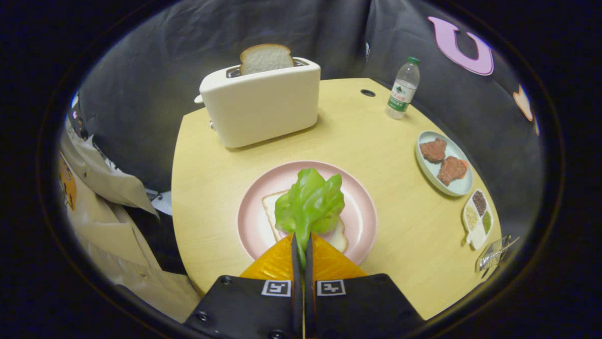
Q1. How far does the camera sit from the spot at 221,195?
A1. The camera is 261 millimeters from the spot at 221,195.

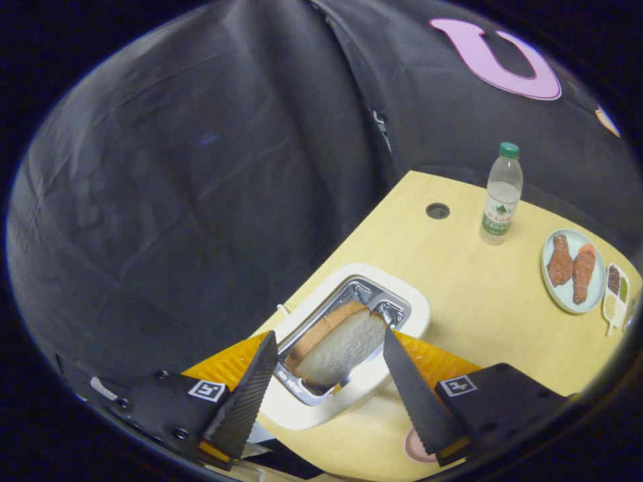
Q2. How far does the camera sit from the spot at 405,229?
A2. The camera is 445 millimeters from the spot at 405,229.

